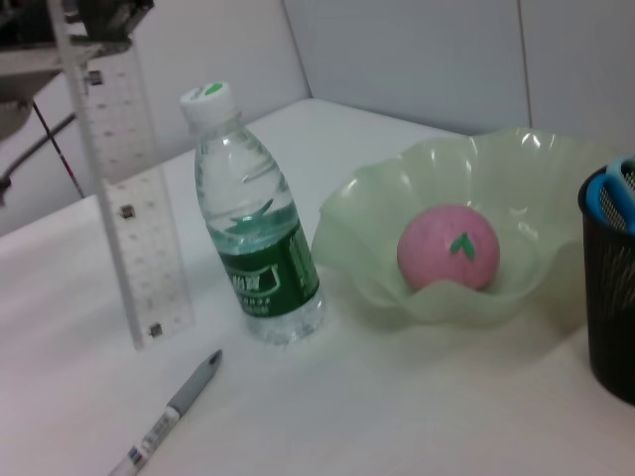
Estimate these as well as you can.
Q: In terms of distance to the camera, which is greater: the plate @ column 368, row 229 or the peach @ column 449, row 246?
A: The plate is more distant.
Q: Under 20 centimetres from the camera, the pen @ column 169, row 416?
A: No
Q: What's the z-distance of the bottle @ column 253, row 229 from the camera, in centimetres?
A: About 37.6 centimetres from the camera.
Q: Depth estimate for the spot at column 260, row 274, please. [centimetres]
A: It's roughly 38.9 centimetres from the lens.
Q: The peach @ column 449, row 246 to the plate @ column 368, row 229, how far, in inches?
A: My estimate is 4.0 inches.
